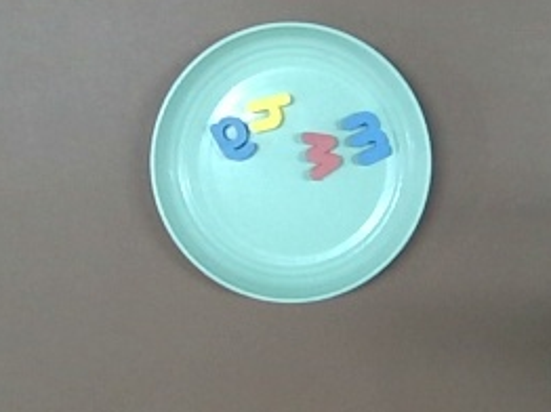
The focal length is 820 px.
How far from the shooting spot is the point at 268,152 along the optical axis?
0.596 metres

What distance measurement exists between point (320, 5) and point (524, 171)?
19.3 cm

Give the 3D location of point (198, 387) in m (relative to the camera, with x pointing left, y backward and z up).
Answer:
(0.058, -0.623, -0.138)

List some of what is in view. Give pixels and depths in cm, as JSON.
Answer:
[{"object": "green plate", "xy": [291, 255], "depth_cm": 60.1}]

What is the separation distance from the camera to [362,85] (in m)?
0.584

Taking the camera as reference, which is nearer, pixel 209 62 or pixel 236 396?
pixel 209 62

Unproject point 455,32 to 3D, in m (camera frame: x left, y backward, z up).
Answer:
(-0.131, -0.587, 0.126)

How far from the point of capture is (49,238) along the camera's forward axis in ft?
2.022

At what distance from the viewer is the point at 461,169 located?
1.961 ft

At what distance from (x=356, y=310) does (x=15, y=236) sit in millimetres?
262

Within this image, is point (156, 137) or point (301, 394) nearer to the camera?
point (156, 137)

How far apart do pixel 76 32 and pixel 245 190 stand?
16.9 centimetres

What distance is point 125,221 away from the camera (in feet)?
2.009

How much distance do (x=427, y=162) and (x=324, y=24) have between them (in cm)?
12.5

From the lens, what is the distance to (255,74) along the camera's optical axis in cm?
58.9

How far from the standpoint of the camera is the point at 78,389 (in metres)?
0.627

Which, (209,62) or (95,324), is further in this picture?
(95,324)

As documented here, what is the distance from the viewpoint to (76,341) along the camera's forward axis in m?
0.624
